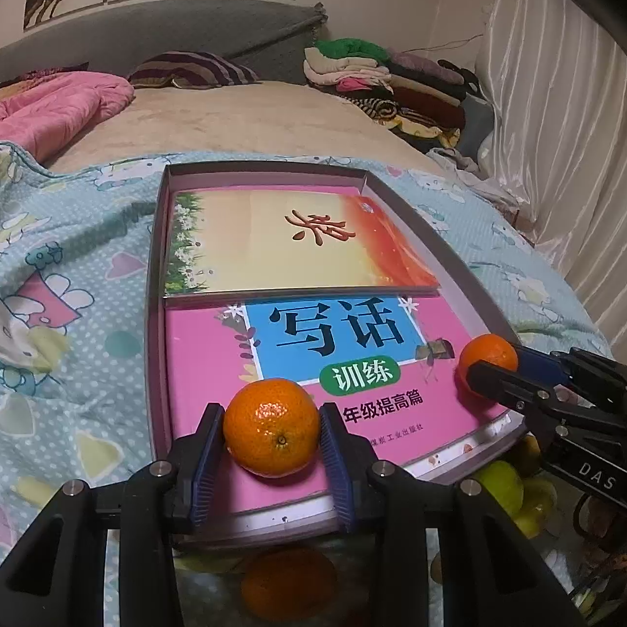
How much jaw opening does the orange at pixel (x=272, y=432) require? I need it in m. Something like 0.035 m.
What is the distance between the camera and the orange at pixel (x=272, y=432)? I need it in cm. Estimated at 9.8 cm.
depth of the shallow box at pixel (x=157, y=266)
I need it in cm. Approximately 16.8 cm.
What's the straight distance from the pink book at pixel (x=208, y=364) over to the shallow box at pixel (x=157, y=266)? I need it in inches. Best guess: 2.7 in.
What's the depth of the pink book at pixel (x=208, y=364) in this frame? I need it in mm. It's roughly 156 mm from the lens.
